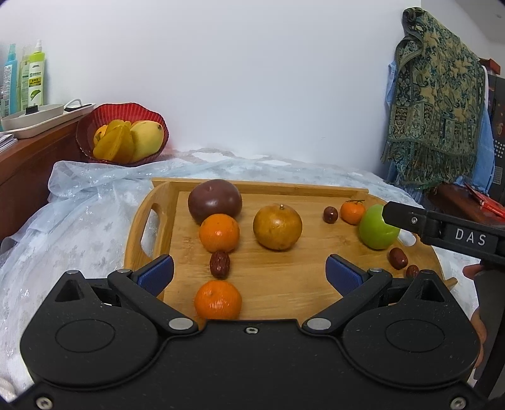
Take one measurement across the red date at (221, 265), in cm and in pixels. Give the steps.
Physical size ≈ 2.0 cm
Opposite edges: (209, 265), (230, 265)
Apparent size = 230 - 209 = 21 px
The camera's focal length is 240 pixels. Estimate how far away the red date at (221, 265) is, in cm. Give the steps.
Depth = focal length * physical size / apparent size = 240 * 2.0 / 21 = 22.9 cm
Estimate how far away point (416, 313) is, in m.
0.054
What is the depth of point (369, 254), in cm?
27.4
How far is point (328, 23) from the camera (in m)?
0.531
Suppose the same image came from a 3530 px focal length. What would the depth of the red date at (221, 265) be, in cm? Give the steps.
Depth = focal length * physical size / apparent size = 3530 * 2.0 / 21 = 336.2 cm
